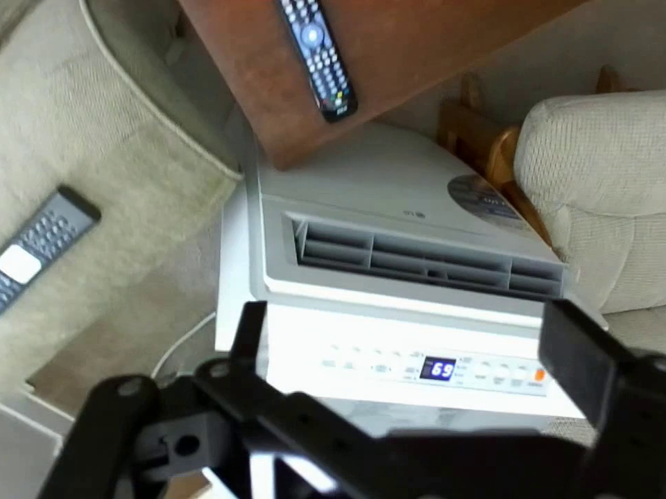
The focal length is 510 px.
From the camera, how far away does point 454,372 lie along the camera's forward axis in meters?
0.585

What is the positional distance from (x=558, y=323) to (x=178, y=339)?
1392 millimetres

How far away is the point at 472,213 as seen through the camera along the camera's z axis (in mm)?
789

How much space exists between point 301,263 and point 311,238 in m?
0.053

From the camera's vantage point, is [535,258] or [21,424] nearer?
[535,258]

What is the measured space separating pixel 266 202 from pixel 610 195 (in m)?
0.699

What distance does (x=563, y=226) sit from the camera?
100.0cm

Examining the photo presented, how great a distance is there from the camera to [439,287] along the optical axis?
0.586 meters

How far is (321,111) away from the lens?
0.672 m

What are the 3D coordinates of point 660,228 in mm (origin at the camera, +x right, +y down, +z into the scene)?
(661, -43, 1062)

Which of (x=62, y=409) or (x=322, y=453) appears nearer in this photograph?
(x=322, y=453)

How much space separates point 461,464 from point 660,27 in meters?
1.612

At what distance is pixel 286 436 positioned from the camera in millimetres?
86

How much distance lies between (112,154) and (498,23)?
19.81 inches

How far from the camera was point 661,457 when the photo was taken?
8.2 cm

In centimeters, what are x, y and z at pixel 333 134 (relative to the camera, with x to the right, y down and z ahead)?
(0.0, -16.0, 70.5)

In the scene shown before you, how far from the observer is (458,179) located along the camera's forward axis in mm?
958

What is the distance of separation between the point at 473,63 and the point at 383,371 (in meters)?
0.423

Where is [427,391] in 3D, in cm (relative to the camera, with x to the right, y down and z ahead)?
(10.6, 16.2, 58.3)

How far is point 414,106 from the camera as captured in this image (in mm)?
1278

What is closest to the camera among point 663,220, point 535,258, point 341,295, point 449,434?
point 449,434

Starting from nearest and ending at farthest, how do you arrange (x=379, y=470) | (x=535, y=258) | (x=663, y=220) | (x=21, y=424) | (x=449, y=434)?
(x=379, y=470) < (x=449, y=434) < (x=535, y=258) < (x=663, y=220) < (x=21, y=424)

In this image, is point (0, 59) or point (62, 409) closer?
point (0, 59)
